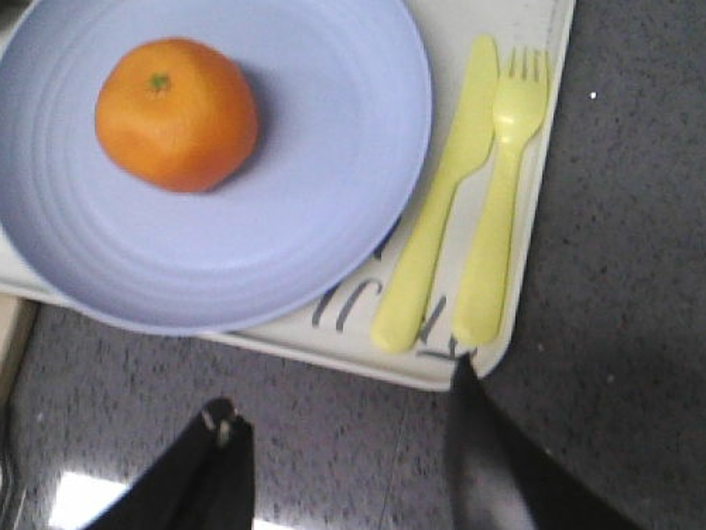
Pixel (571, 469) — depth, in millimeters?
316 millimeters
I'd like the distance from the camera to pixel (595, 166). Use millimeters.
346 millimeters
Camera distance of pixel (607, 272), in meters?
0.334 meters
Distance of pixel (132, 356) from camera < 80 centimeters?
yep
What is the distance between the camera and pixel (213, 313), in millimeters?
319 millimeters
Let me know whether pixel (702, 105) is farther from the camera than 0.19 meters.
yep
